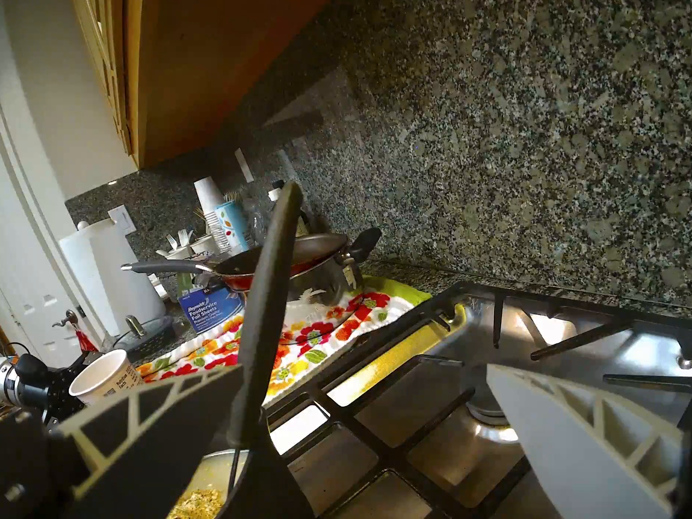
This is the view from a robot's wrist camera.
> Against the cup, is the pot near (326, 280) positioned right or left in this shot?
right
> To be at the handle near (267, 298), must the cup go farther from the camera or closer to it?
closer
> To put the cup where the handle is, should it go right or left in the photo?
right
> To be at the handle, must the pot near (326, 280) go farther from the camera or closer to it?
closer
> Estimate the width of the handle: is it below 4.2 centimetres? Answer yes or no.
Yes
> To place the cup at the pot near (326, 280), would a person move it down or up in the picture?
up
